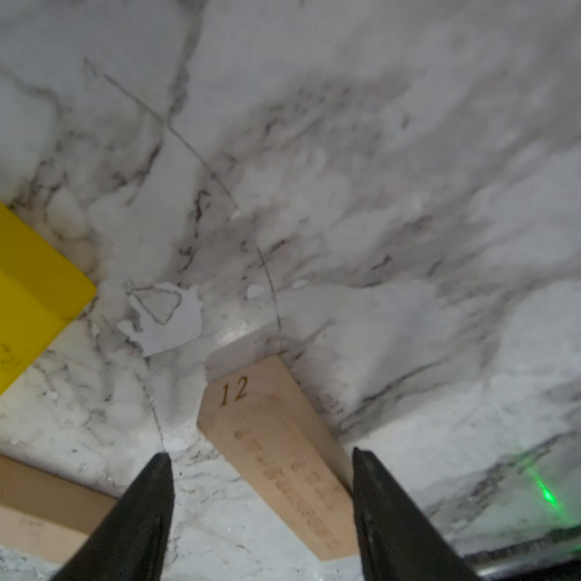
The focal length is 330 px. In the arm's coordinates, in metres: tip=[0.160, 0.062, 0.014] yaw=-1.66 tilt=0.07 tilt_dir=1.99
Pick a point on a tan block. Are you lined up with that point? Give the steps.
Tan block: pixel (282, 468)
Where the gripper would land: (258, 435)
Error right in the picture ≈ 0.007 m
Error up in the picture ≈ 0.008 m (as if seen from straight overhead; perspective puts the point's pixel below the landing spot)
Picture right, in the arm's axes = (cos(yaw), sin(yaw)) = (cos(-1.66), sin(-1.66)) = (-0.089, -0.996)
Picture up, in the arm's axes = (-sin(yaw), cos(yaw)) = (0.996, -0.089)
Move = error right * picture right + error up * picture up = 0.007 * (-0.089, -0.996) + 0.008 * (0.996, -0.089) = (0.007, -0.008) m
Target = tip + move = (0.160, 0.062) + (0.007, -0.008) = (0.167, 0.054) m
Distance to move = sqrt(0.007^2 + (-0.008)^2) = 0.011 m
Lined up (within 0.02 m)? 0.011 < 0.02, so yes
